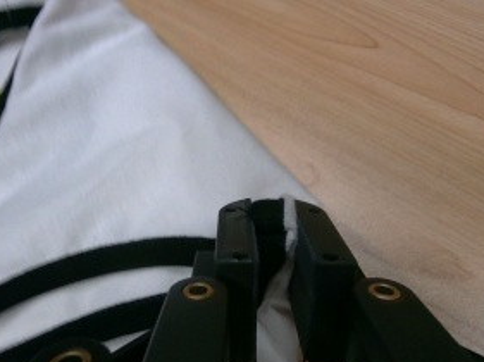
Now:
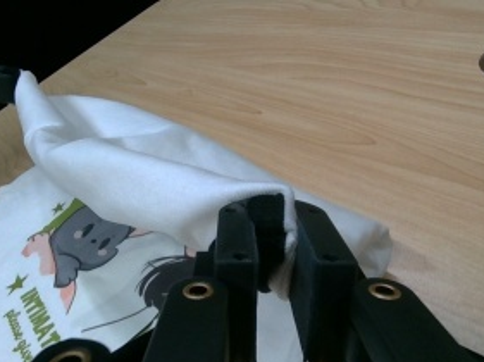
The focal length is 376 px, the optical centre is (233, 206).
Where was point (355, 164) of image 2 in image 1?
[347, 79]
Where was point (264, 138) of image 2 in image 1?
[201, 17]
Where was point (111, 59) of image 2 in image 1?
out of view
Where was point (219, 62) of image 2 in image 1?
out of view
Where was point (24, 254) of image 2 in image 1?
out of view
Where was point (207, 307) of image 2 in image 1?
on the gripper
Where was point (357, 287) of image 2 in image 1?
on the gripper
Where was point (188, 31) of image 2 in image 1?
out of view
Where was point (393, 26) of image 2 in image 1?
out of view
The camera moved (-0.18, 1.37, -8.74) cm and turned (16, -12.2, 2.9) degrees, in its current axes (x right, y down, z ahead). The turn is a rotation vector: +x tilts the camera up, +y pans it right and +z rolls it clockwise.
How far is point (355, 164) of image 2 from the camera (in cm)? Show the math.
In image 1: (347, 79)
Lens distortion: small
Without the rotation = (347, 79) rotated by (-16, 12.2, -2.9) degrees = (428, 175)
Shift in x = 428 − 355 = 73 px
Pixels from centre = 428 − 233 = 195 px
Depth = (focal length × move right − pixels from centre × move ahead) / shift = (376 × (-0.18) − 195 × (-8.74)) / 73 = (-67.68 − (-1704.3)) / 73 = 1636.62 / 73 = 22.4 cm
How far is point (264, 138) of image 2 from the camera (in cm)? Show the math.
In image 1: (201, 17)
Lens distortion: small
Without the rotation = (201, 17) rotated by (-16, 12.2, -2.9) degrees = (275, 135)
Shift in x = 275 − 264 = 11 px
Pixels from centre = 275 − 233 = 42 px
Depth = (focal length × move right − pixels from centre × move ahead) / shift = (376 × (-0.18) − 42 × (-8.74)) / 11 = (-67.68 − (-367.08)) / 11 = 299.4 / 11 = 27.2 cm
